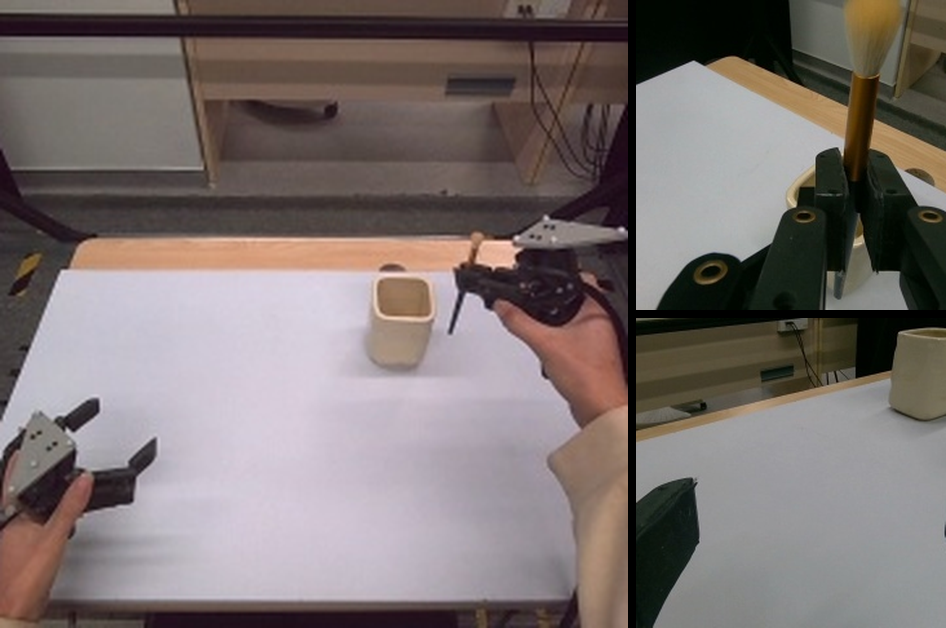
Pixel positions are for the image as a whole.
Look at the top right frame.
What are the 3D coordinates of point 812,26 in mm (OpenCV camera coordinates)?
(129, -760, 1650)

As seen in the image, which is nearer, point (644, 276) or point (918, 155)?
point (644, 276)

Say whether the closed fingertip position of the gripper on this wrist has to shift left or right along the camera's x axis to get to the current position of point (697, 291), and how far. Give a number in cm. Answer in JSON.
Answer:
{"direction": "left", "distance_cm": 4.0}

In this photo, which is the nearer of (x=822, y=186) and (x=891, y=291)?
(x=822, y=186)

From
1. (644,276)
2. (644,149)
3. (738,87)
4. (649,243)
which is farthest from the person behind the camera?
(738,87)

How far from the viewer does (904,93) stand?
5.178ft

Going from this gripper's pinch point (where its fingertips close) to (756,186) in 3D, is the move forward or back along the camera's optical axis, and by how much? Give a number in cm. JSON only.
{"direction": "forward", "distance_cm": 27.1}

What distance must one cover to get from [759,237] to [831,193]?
0.879 ft

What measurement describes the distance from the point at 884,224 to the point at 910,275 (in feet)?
0.047

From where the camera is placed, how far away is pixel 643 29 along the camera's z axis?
1.113 metres

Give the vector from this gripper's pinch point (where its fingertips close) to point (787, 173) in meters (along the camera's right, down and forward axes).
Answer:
(-0.026, 0.019, 0.281)

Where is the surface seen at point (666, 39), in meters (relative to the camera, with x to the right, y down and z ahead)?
(-0.500, -0.470, 1.204)

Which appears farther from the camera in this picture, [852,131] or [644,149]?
[644,149]

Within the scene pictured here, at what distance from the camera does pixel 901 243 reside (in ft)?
0.247

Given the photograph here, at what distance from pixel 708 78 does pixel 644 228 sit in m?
0.349

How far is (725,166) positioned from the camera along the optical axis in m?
0.415

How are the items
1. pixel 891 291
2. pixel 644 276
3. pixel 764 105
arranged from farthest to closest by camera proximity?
pixel 764 105
pixel 644 276
pixel 891 291

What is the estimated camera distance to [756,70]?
2.128 ft

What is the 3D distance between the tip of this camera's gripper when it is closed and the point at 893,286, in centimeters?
21.7

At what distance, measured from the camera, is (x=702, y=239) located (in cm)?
33.4

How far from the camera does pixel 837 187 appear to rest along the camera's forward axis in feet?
0.260

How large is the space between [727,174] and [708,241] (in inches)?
3.93

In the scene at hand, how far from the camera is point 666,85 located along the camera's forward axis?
1.938 ft

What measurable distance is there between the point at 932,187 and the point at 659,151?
39.7cm

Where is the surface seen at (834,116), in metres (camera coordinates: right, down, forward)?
(0.079, -0.069, 0.504)

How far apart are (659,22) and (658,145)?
90.4 cm

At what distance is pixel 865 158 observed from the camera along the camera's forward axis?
8.9 centimetres
